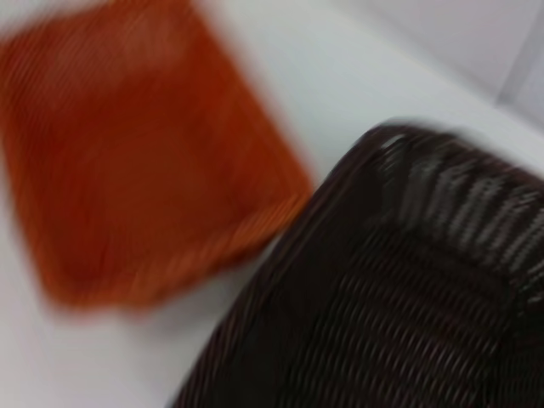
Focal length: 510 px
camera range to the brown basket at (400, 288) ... 0.409 meters
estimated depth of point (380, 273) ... 0.417 meters
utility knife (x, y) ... not in this picture
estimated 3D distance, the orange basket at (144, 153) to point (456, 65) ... 0.332 meters
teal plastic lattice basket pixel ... no teal plastic lattice basket in view
